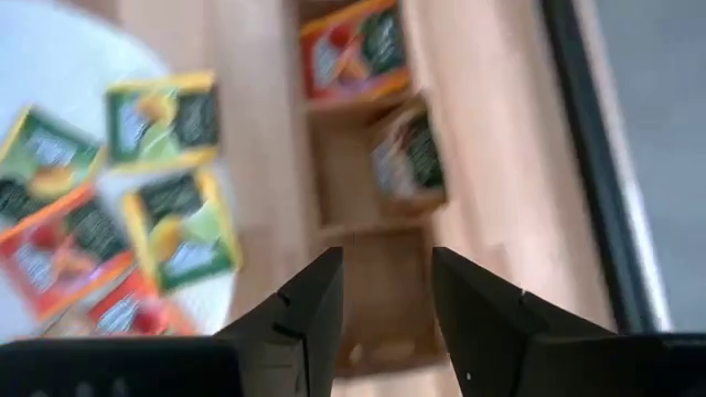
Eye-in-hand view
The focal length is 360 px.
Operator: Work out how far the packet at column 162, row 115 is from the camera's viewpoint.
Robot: 25.6 cm
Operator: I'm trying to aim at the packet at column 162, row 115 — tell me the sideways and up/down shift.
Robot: 15.3 cm to the left; 2.3 cm up
